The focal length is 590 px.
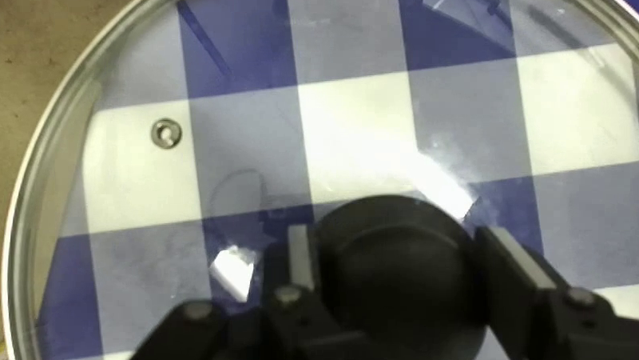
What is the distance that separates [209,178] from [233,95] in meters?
0.032

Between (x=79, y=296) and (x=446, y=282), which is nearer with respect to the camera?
(x=446, y=282)

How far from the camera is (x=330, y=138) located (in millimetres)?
219

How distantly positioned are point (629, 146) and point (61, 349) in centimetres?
22.0

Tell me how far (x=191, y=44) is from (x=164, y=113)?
1.08 inches

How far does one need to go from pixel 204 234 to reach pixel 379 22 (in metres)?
0.102

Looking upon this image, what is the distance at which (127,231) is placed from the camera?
0.707 ft

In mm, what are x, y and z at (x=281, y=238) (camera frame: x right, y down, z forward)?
(-14, 22, 218)

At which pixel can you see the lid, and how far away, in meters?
(348, 118), 0.219 meters

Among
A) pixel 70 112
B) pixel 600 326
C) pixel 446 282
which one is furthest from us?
pixel 70 112

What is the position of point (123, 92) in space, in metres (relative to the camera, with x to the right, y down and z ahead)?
(-0.073, -0.033, 0.215)

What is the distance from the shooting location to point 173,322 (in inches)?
4.41

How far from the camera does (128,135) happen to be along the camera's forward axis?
21.6cm

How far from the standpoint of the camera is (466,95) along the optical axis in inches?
8.63

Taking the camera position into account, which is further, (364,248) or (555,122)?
(555,122)

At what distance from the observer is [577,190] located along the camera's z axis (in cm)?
21.6

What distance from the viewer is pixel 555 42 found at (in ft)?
0.713

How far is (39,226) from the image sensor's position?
0.210 m
